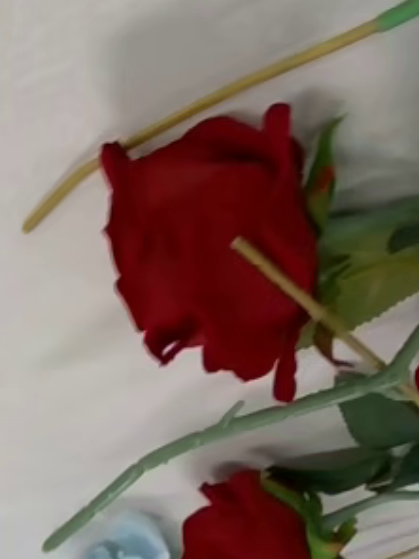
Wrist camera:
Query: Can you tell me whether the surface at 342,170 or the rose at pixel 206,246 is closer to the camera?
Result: rose at pixel 206,246
